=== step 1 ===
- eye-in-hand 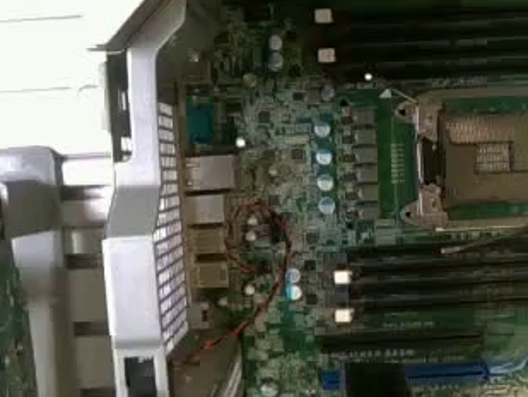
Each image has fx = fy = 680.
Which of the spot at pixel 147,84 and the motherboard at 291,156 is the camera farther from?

the motherboard at 291,156

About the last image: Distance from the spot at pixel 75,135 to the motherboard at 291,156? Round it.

0.13 m

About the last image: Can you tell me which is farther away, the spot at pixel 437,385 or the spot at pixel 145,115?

the spot at pixel 437,385

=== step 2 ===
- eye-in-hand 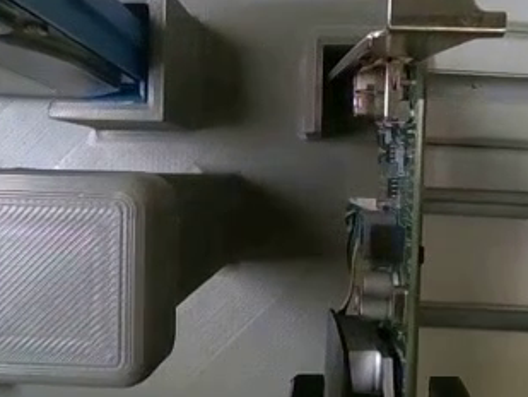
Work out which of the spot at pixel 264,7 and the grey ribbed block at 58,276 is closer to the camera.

the grey ribbed block at 58,276

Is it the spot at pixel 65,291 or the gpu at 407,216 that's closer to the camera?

the spot at pixel 65,291

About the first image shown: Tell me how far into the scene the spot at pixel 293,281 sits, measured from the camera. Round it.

0.36 m

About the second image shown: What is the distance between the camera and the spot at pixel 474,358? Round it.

0.23 m

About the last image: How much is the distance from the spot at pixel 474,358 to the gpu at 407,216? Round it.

0.10 m

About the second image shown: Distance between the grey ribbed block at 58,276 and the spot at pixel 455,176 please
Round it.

0.17 m

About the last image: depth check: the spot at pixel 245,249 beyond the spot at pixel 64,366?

yes

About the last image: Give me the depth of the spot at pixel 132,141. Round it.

0.23 m

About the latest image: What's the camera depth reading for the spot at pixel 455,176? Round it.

0.23 m

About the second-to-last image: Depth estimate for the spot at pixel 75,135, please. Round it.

0.40 m

